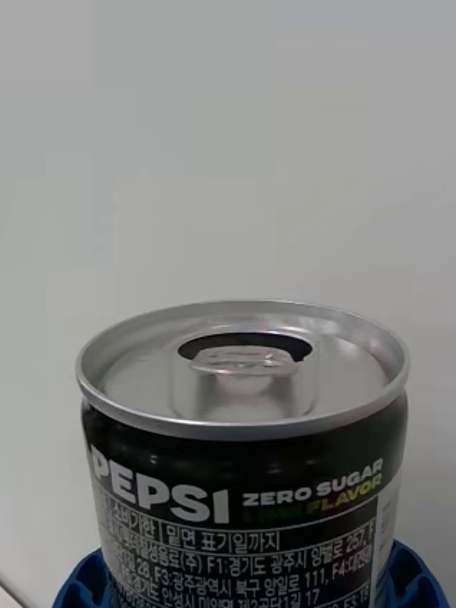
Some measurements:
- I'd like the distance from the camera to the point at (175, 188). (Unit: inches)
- about 8.8 inches
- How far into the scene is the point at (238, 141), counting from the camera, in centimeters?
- about 19.9 centimeters
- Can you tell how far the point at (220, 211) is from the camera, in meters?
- about 0.210 meters
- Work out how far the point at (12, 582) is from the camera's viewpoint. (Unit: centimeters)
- about 51.0 centimeters
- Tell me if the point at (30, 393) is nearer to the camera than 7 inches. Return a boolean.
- false
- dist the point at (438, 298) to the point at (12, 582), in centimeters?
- about 51.0 centimeters
